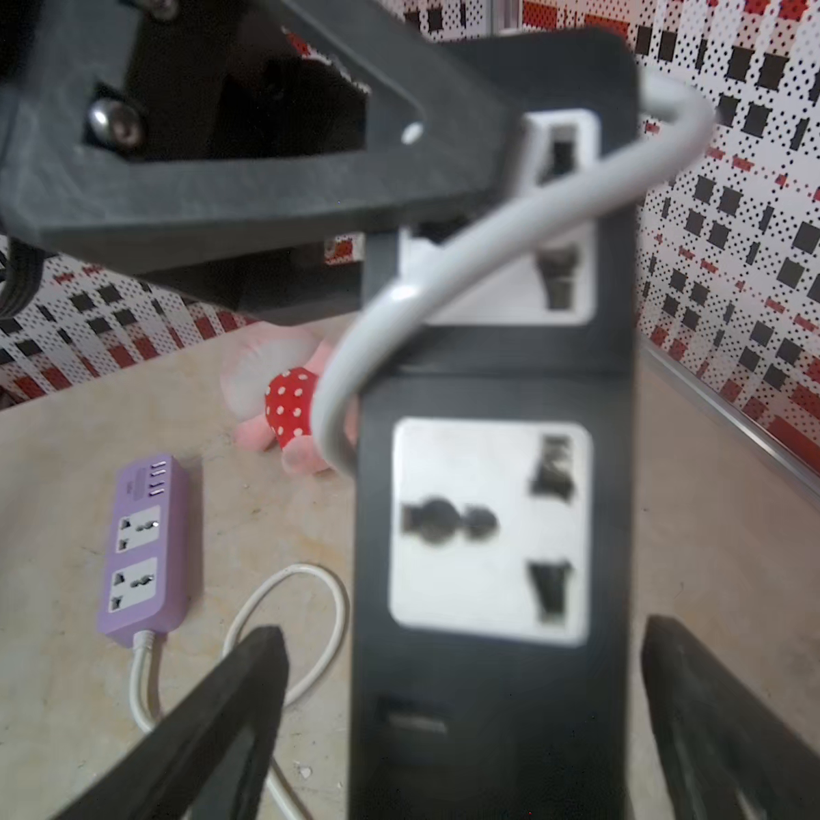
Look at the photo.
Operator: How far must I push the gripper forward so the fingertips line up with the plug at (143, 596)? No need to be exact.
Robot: Approximately 8 inches
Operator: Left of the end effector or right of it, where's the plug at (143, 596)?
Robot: Left
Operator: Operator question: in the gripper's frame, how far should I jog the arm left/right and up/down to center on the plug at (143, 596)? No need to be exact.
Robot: 10 inches to the left / 8 inches down
